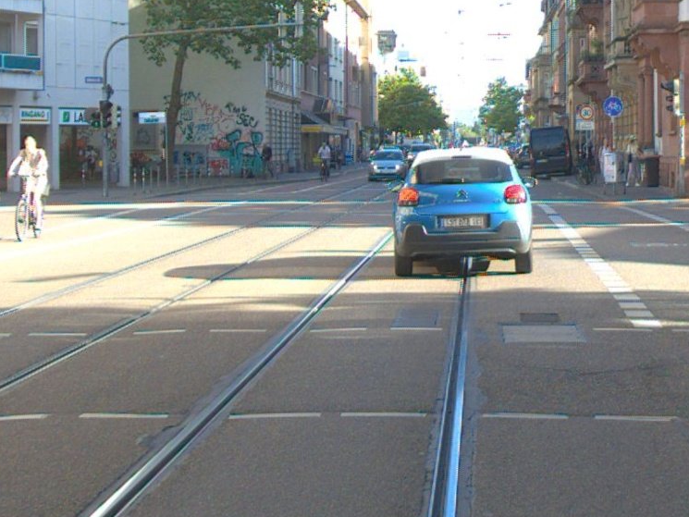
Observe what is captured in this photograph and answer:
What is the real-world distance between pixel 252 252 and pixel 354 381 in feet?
41.7

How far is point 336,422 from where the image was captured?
864cm

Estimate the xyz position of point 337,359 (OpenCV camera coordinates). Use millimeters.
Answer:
(-46, 710, 11221)

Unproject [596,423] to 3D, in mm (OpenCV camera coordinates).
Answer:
(1441, 898, 8521)

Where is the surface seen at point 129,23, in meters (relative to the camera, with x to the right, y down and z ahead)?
(-9.25, -9.64, 64.99)

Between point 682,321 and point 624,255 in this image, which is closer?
point 682,321

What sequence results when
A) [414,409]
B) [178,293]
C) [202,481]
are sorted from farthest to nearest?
[178,293]
[414,409]
[202,481]

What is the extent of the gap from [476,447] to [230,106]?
72940mm

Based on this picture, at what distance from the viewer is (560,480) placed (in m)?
7.05

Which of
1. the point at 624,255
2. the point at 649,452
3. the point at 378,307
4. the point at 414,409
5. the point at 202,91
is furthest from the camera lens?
the point at 202,91

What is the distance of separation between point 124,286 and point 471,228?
4042 millimetres

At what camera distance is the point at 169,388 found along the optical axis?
32.5 ft

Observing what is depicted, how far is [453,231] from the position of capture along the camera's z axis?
1730 cm

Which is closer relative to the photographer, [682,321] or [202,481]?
[202,481]

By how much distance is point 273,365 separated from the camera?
10.9 m

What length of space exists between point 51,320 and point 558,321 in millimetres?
4694

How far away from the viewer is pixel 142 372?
1071cm

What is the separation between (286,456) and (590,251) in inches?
549

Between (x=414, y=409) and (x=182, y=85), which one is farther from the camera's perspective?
(x=182, y=85)

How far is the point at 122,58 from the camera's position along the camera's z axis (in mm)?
64708

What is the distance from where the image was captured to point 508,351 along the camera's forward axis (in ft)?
37.1

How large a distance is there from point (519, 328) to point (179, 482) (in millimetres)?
6031

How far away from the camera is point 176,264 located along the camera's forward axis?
69.6ft
